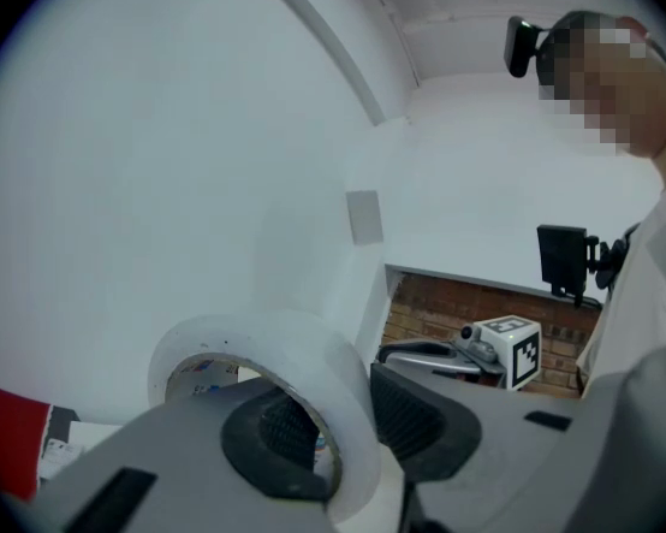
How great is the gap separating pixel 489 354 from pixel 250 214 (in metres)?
0.609

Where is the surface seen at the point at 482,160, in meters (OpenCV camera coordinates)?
(0.764, -0.563, 0.692)

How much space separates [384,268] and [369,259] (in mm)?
87

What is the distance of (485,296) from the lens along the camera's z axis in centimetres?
64.3

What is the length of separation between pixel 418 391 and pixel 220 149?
0.615 meters

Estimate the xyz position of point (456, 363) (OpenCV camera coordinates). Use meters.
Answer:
(0.131, 0.104, 0.154)

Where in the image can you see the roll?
[316, 356]

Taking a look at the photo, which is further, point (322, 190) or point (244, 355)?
point (322, 190)

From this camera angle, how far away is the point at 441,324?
72.0 cm

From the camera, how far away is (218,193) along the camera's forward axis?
431mm

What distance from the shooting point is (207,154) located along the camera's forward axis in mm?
388

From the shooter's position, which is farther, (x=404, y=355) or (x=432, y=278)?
(x=432, y=278)

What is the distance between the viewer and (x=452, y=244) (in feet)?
2.206

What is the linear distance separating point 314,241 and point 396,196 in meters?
0.460

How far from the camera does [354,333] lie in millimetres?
736

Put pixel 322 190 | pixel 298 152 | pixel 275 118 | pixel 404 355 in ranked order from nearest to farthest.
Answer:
pixel 404 355, pixel 275 118, pixel 298 152, pixel 322 190

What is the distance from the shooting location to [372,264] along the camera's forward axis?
0.803 metres

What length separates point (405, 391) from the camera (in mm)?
63
